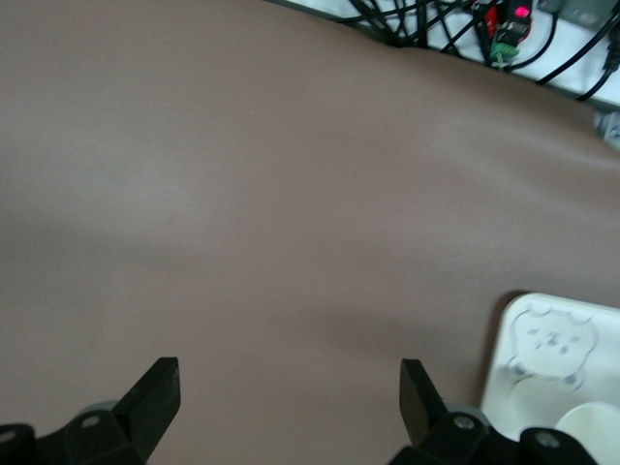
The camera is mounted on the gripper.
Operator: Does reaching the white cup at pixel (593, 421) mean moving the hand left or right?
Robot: right
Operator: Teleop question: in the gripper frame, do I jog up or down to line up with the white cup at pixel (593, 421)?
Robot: down
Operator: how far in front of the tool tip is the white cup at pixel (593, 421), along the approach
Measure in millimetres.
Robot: ~225mm
